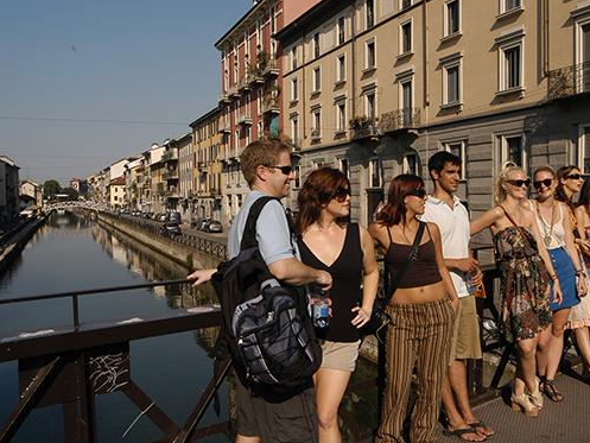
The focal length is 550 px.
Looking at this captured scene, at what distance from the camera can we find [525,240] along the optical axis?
3733 mm

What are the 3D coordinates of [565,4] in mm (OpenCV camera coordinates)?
(8665, -6953, 17376)

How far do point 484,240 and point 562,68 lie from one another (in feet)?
22.1

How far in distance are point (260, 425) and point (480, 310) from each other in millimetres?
2426

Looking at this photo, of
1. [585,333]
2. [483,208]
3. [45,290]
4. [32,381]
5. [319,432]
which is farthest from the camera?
[45,290]

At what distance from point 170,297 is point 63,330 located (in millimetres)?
29926

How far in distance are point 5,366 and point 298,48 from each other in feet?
84.8

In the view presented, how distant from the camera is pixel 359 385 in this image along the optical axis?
3528 mm

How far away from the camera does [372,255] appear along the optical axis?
276 centimetres

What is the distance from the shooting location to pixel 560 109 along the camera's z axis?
1768 cm

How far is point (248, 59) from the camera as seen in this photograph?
46471 mm

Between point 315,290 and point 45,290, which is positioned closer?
point 315,290

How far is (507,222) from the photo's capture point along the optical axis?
3.79 meters

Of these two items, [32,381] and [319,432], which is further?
[319,432]

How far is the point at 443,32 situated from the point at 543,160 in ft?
25.8

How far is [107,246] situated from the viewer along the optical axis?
2630 inches

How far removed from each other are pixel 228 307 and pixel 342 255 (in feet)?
2.20

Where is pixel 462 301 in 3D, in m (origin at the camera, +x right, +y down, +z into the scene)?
(1.11, 0.53, 3.58)

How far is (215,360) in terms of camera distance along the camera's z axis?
2592mm

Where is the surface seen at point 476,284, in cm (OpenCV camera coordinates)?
(121, 42, 362)

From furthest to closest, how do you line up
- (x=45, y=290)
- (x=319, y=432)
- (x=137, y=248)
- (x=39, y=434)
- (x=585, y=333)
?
(x=137, y=248)
(x=45, y=290)
(x=39, y=434)
(x=585, y=333)
(x=319, y=432)

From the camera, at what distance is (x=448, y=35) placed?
22.9 metres

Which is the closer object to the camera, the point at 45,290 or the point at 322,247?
the point at 322,247
